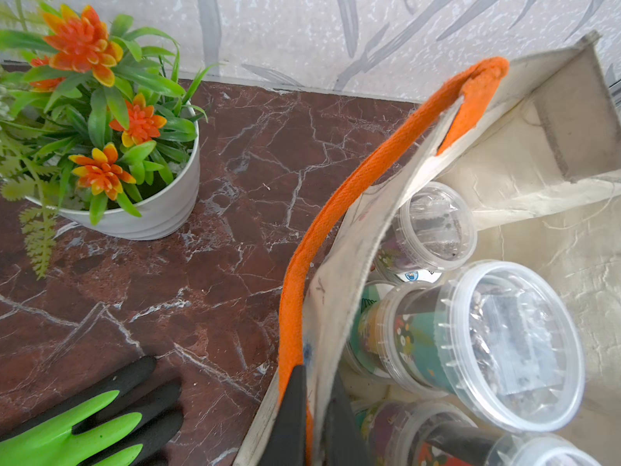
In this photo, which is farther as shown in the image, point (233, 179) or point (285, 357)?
point (233, 179)

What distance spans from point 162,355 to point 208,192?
173 millimetres

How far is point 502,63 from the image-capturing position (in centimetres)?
11.7

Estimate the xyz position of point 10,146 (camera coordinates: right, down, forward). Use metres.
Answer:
(-0.174, -0.047, 0.154)

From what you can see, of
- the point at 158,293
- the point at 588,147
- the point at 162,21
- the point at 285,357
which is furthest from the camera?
the point at 162,21

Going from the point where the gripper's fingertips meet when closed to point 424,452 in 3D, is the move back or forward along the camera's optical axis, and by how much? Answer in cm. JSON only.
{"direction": "forward", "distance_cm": 4.6}

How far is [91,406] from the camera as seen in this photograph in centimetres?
21.8

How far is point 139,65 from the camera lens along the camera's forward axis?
5.57 inches

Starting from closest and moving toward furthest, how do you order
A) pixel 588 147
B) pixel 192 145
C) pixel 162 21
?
pixel 588 147 → pixel 192 145 → pixel 162 21

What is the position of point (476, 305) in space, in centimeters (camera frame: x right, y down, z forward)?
(7.7, 3.2, 12.0)

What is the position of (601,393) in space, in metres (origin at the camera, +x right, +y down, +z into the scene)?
(0.224, 0.115, 0.195)

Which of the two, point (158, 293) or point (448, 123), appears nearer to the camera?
point (448, 123)

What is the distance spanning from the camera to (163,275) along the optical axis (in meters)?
0.28

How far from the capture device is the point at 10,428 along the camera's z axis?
0.716ft

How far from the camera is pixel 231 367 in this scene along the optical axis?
0.27m

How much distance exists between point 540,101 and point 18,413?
44.2cm

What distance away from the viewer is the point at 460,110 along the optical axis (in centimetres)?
11.4

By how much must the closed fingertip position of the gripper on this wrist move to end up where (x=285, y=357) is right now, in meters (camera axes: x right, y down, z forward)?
(-0.011, -0.010, -0.005)

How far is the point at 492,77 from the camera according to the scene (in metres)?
0.12

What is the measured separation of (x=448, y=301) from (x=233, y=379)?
0.768 ft

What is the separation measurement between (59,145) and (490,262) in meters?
0.26

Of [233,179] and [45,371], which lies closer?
[45,371]

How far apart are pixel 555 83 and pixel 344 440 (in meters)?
0.20

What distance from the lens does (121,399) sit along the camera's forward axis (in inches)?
9.16

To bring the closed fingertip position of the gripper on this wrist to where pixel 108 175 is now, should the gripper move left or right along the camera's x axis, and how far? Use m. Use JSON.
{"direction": "left", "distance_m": 0.133}

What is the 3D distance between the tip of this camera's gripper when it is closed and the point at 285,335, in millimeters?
19

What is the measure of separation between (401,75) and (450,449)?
0.49 metres
